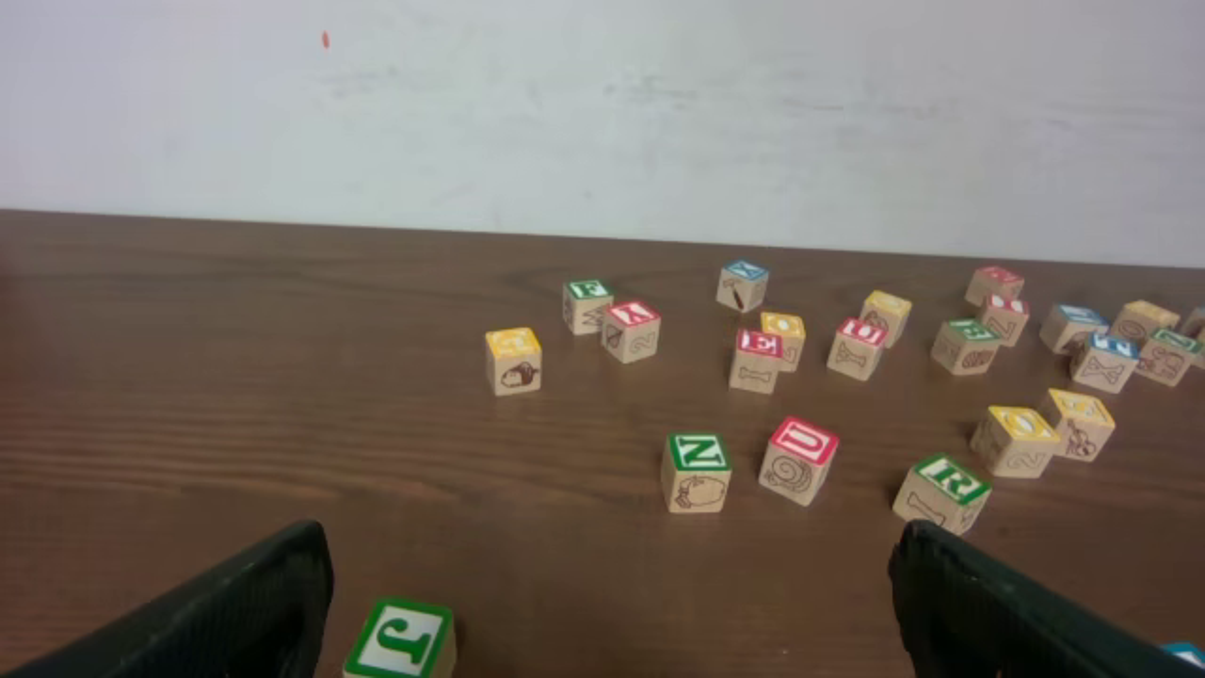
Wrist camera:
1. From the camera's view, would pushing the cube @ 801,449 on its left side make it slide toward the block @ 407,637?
no
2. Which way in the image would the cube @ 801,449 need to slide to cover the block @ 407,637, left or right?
left
